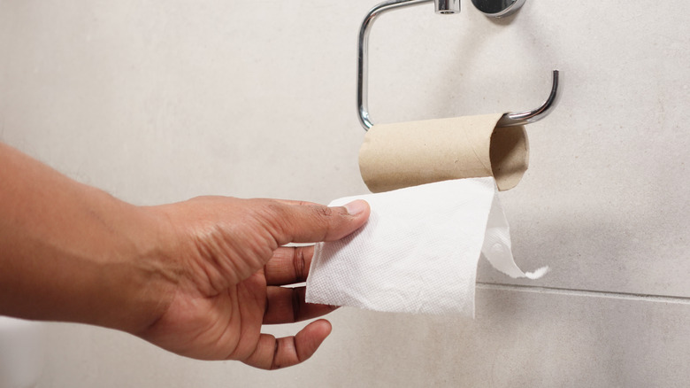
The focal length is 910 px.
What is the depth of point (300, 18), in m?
0.726
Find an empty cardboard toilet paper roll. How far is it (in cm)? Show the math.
Position in the image: (442, 152)
Edge pixels: (359, 158), (527, 147)
Size in pixels = sqrt((527 - 359)^2 + (158 - 147)^2) = 168 px
Actual size: about 10.1 cm
Distance = focal length * actual size / size in pixels = 910 * 10.1 / 168 = 54.7 cm
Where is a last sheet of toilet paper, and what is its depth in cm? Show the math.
Position in the image: (417, 250)
Edge pixels: (308, 283), (506, 223)
Size in pixels = sqrt((506 - 308)^2 + (283 - 223)^2) = 207 px
Actual size: about 11.9 cm
Distance = focal length * actual size / size in pixels = 910 * 11.9 / 207 = 52.3 cm
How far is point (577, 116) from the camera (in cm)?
59.7
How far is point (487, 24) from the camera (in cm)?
63.0
